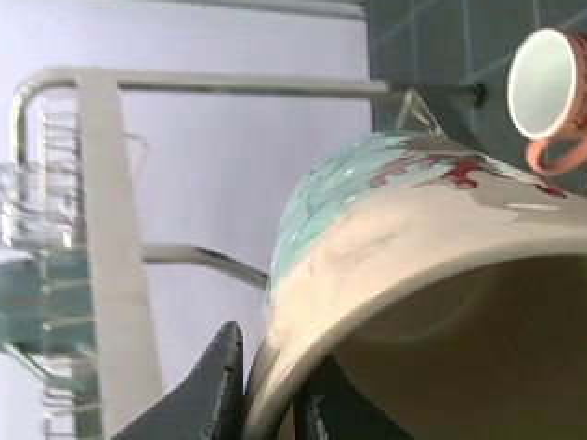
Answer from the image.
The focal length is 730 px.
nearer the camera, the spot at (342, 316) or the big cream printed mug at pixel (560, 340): The spot at (342, 316)
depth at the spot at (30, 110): 24.6 inches
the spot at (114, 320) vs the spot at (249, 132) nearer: The spot at (114, 320)
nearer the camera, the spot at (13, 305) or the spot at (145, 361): The spot at (145, 361)
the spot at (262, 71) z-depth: 37.4 inches
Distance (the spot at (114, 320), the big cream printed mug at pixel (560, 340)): 10.5 inches
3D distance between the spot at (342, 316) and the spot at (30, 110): 22.9 inches
